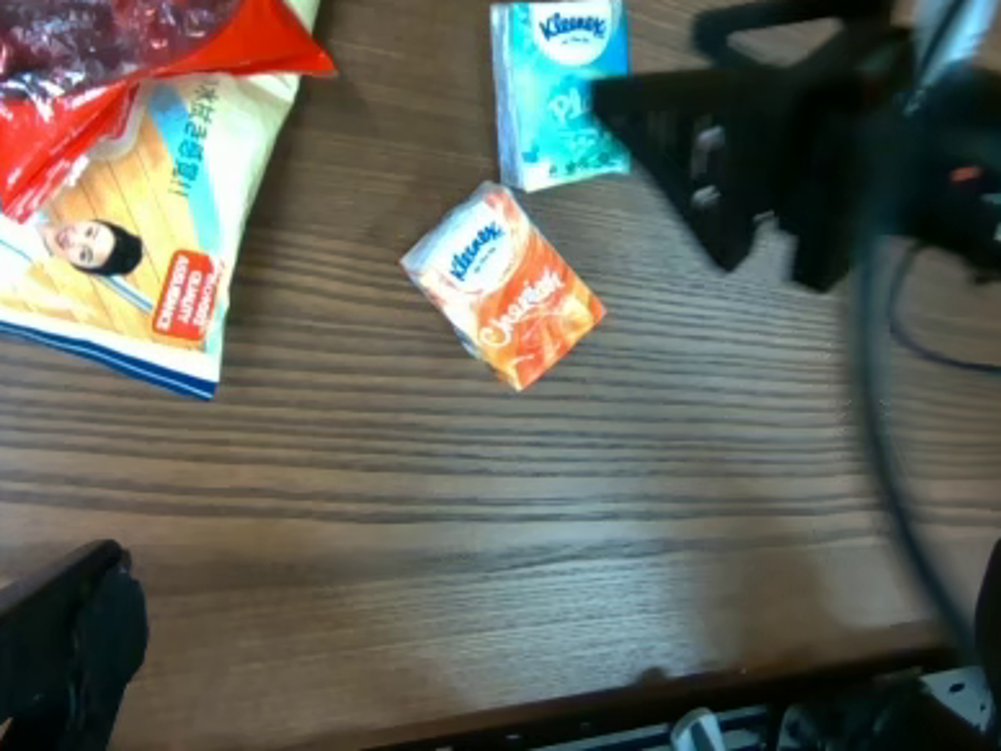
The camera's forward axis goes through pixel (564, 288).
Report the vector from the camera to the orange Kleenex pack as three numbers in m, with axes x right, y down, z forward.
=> (-0.029, -0.008, 0.330)
